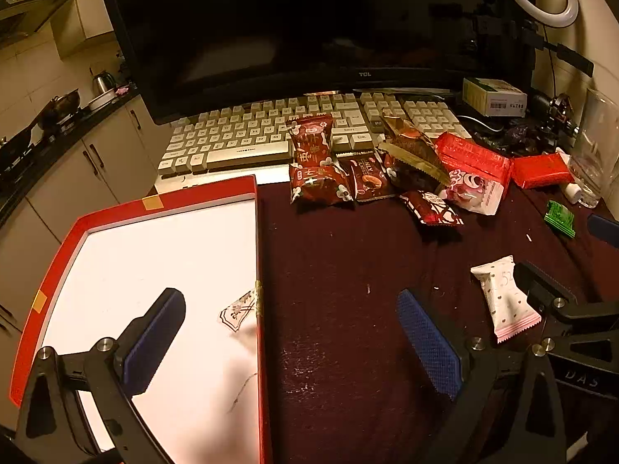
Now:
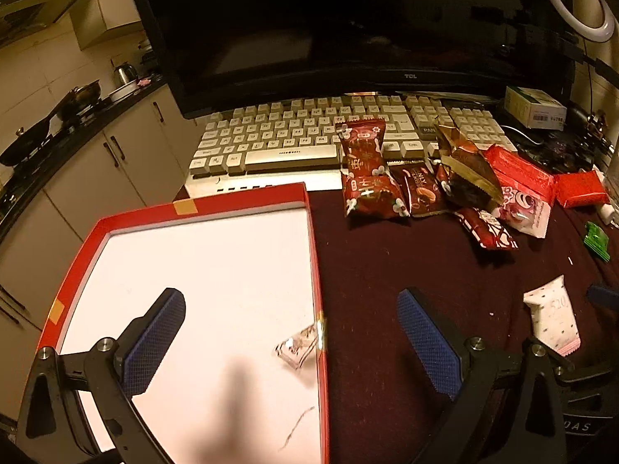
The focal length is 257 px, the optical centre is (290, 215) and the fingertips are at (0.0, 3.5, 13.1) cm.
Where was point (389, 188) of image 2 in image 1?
[332, 176]
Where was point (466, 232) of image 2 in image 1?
[410, 213]
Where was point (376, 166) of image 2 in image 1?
[324, 158]
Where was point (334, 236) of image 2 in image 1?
[281, 222]
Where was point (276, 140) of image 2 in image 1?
[235, 140]
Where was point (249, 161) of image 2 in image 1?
[210, 159]
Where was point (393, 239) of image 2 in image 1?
[338, 223]
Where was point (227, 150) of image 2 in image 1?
[191, 151]
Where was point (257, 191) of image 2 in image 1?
[213, 186]
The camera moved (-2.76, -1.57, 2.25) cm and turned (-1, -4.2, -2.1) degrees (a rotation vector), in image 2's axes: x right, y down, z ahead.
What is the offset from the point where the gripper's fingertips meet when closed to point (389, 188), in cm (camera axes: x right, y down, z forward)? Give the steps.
Match in image 1: (332, 176)
Lens distortion: too large to triangulate
Depth by eye: about 20.8 cm
Right of the camera: about 8.5 cm
Down from the camera: about -2.3 cm
Offset = (right, down, depth) - fingertips = (8.5, -2.3, 20.8) - (0.0, 3.5, 13.1) = (8.5, -5.8, 7.7) cm
Is that point where the fingertips would close? no
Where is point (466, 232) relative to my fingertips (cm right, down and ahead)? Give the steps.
Match in image 1: (410, 213)
Lens distortion: too large to triangulate
Depth by eye: about 18.7 cm
Right of the camera: about 15.5 cm
Down from the camera: about 1.5 cm
Offset = (right, down, depth) - fingertips = (15.5, 1.5, 18.7) - (0.0, 3.5, 13.1) = (15.5, -2.0, 5.6) cm
Is that point where the fingertips would close? no
